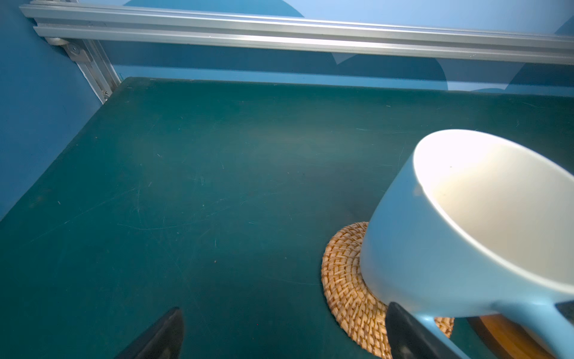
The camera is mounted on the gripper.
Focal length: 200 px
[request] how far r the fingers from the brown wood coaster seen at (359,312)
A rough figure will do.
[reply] 8 centimetres
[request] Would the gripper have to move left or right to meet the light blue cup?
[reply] right
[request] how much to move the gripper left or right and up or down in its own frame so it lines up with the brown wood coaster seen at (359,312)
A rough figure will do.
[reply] right by 6 centimetres, down by 6 centimetres
